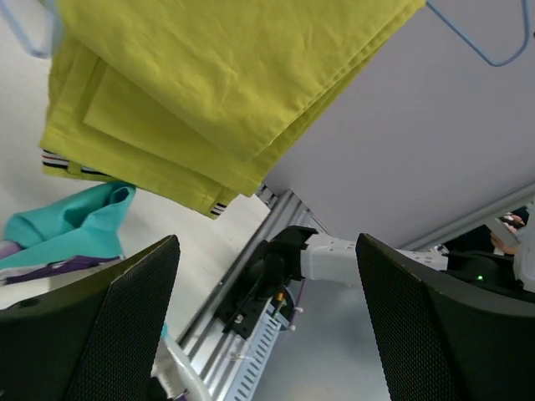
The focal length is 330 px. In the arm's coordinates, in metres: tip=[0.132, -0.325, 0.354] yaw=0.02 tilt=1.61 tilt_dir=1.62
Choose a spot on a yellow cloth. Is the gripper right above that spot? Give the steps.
Yellow cloth: at (211, 85)
Where the gripper would land: (66, 389)
Gap right in the image ≈ -0.029 m (measured parallel to the ground, though from here the point appears right of the landing spot)
Gap up in the image ≈ 0.165 m
Image right, in the arm's axes = (cos(yaw), sin(yaw)) = (cos(0.02), sin(0.02)) = (1.000, 0.020)
Image up, in the arm's axes = (-sin(yaw), cos(yaw)) = (-0.020, 1.000)
Move = gap right × image right + gap up × image up = -0.029 × (1.000, 0.020) + 0.165 × (-0.020, 1.000) = (-0.032, 0.164) m
New position = tip + move = (0.132, -0.325) + (-0.032, 0.164) = (0.100, -0.161) m
Distance to move = √((-0.032)² + 0.164²) = 0.167 m
Lined up (within 0.02 m)? 0.167 ≥ 0.02, so no
